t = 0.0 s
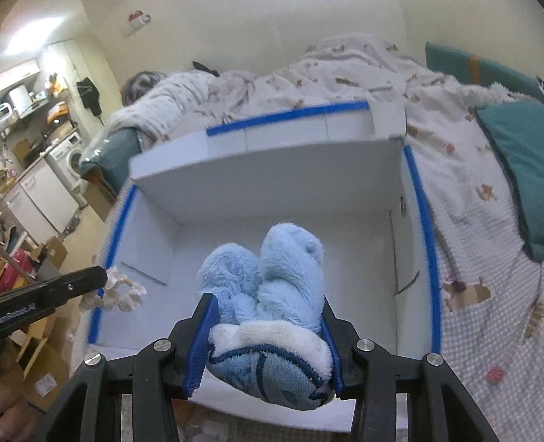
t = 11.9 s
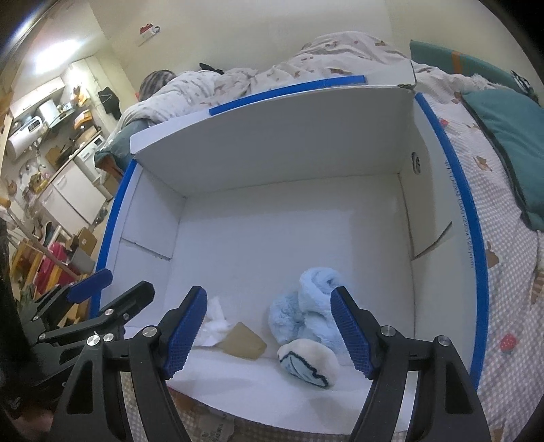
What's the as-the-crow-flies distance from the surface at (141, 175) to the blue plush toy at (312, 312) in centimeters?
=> 27.2
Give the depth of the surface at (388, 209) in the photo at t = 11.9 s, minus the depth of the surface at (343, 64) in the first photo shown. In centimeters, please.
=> -71.8
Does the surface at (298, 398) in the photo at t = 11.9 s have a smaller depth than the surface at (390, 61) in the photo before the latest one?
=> yep
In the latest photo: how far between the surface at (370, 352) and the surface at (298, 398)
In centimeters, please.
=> 7.8
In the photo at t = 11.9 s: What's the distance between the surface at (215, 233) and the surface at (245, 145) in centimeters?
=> 12.7
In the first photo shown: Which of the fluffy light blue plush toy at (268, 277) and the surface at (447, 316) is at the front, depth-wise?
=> fluffy light blue plush toy at (268, 277)
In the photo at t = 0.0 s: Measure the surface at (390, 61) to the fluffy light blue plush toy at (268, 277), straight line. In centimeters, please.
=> 126.3
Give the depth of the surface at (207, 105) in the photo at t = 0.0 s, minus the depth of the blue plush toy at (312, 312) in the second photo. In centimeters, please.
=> 83.0
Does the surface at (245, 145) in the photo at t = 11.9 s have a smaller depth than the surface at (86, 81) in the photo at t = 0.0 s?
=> yep
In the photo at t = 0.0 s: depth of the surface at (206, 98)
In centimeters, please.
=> 108.9
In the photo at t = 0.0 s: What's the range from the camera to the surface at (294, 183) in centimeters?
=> 27.0
